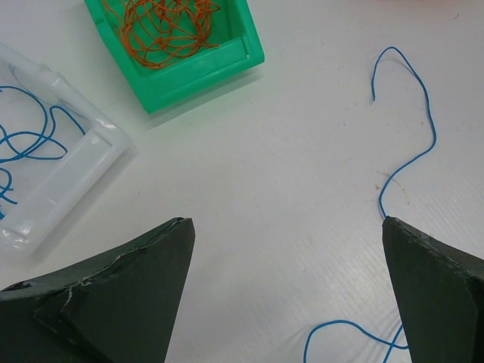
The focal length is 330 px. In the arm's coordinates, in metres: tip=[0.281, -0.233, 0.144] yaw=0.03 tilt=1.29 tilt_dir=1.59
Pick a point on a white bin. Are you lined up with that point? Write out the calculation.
White bin: at (51, 181)
Spot straight below the gripper: (283, 271)
Error right in the picture ≈ -0.177 m
Error up in the picture ≈ 0.056 m
Picture right, in the arm's axes = (cos(yaw), sin(yaw)) = (cos(0.03), sin(0.03)) = (1.000, 0.030)
Picture up, in the arm's axes = (-sin(yaw), cos(yaw)) = (-0.030, 1.000)
Move = error right · picture right + error up · picture up = -0.177 · (1.000, 0.030) + 0.056 · (-0.030, 1.000) = (-0.179, 0.051) m
Target = tip + move = (0.281, -0.233) + (-0.179, 0.051) = (0.102, -0.182) m
Length of the move = √((-0.179)² + 0.051²) = 0.186 m
Lined up (within 0.02 m)? 0.186 ≥ 0.02, so no
